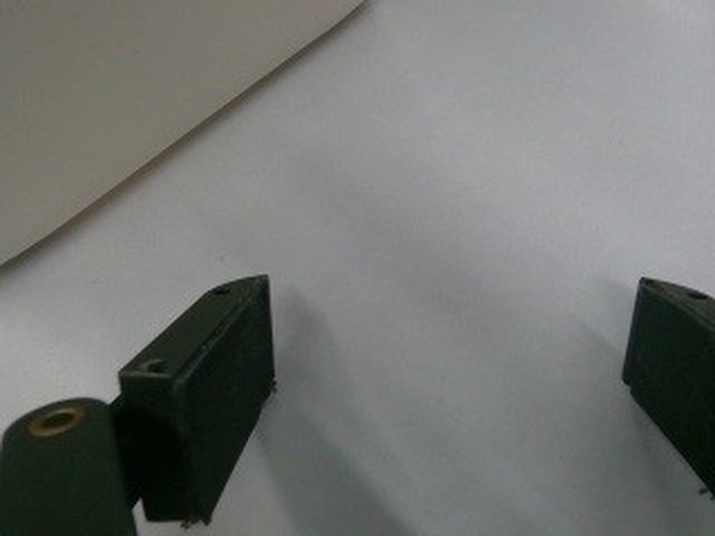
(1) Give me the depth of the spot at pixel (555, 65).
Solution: approximately 5.7 in
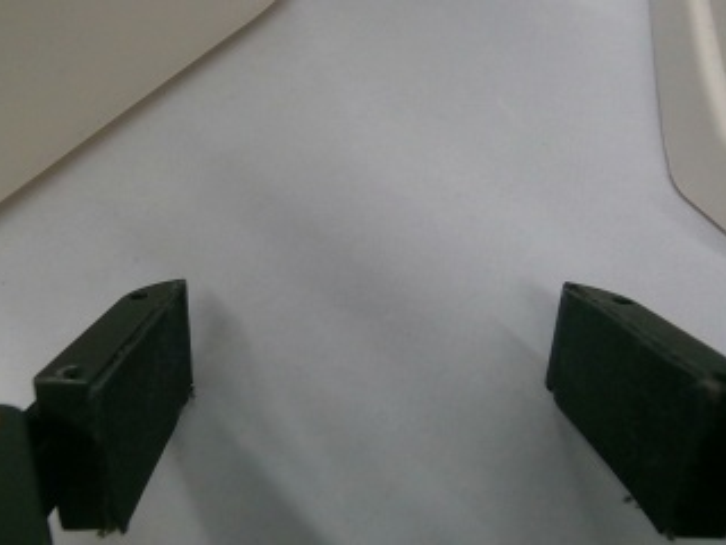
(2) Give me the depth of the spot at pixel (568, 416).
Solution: approximately 3.7 in
